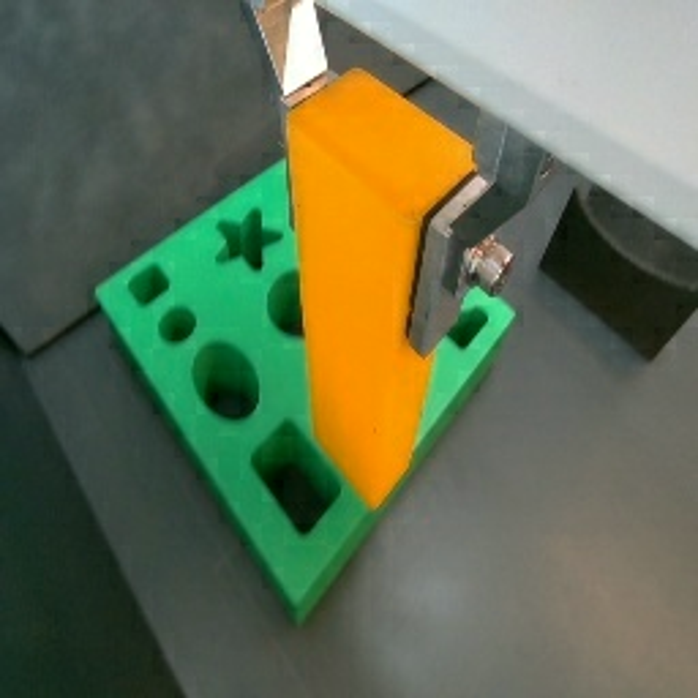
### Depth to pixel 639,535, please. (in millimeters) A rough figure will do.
313 mm

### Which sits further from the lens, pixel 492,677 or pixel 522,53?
pixel 492,677

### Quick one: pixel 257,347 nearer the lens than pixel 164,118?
yep

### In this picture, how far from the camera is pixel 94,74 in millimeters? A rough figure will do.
359 mm

